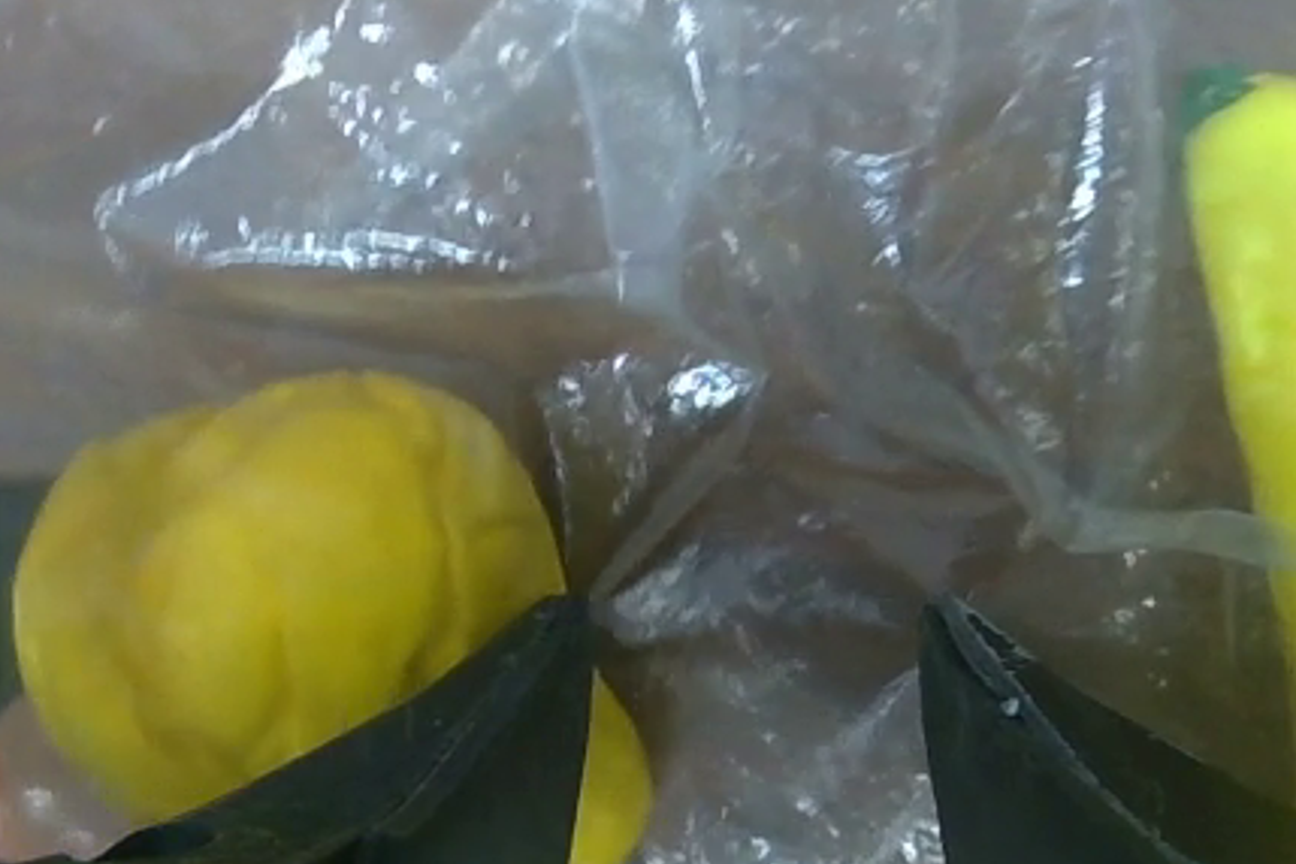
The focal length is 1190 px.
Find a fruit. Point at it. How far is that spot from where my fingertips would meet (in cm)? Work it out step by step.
Where the fingertips would meet: at (747, 618), depth ≈ 14.9 cm
Fruit: at (261, 569), depth ≈ 13.2 cm
Forward = object depth - fingertip depth = 13.2 - 14.9 = -1.7 cm
Right of the fingertips ≈ -5.4 cm
Down from the fingertips ≈ -0.7 cm
Straight-line distance = √(forward² + right² + down²) = √((-1.7)² + (-5.4)² + (-0.7)²) = 5.7 cm
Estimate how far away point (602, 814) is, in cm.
16.9
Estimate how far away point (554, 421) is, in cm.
16.8
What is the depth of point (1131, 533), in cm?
15.4
